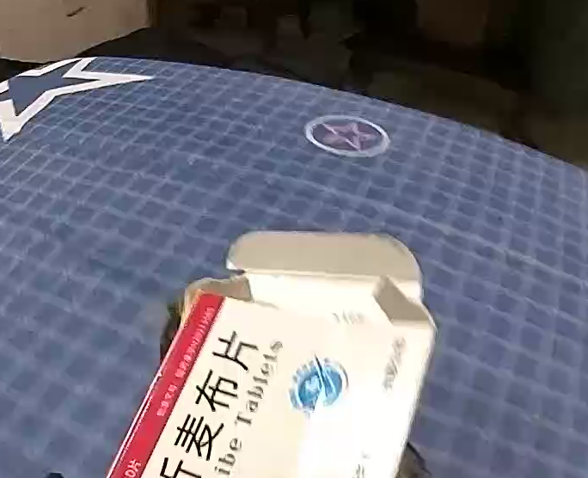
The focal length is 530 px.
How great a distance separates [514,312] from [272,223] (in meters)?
0.100

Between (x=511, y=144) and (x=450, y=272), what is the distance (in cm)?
12.6

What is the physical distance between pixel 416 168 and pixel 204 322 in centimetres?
16.7

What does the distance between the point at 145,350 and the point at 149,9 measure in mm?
1745

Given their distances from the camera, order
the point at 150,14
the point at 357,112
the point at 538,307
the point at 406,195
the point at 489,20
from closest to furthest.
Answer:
1. the point at 538,307
2. the point at 406,195
3. the point at 357,112
4. the point at 489,20
5. the point at 150,14

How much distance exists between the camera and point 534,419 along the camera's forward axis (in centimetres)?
14.9

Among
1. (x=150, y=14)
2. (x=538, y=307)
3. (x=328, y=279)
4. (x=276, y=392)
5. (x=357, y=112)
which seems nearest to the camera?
(x=276, y=392)

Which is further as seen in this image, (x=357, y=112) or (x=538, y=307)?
(x=357, y=112)

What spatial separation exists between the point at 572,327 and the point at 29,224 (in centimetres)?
22.4

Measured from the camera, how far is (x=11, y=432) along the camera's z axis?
5.20 inches

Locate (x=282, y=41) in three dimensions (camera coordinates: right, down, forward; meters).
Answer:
(-0.022, -0.700, 1.780)

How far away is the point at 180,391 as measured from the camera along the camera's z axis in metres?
0.102

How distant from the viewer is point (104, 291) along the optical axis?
17.8cm

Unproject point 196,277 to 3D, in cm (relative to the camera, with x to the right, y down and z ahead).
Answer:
(-3.5, 1.3, 18.6)

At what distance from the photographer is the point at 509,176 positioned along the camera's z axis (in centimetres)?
25.4

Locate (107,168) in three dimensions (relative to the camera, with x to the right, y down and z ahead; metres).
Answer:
(-0.087, -0.036, 0.239)

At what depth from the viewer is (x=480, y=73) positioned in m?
1.247

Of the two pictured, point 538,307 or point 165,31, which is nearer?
point 538,307

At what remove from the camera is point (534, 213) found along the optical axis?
0.231 metres

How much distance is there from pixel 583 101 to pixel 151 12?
142.8 cm

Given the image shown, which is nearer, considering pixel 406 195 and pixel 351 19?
pixel 406 195

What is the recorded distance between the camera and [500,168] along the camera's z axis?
25.9 centimetres

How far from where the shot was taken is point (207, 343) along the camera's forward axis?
109 millimetres
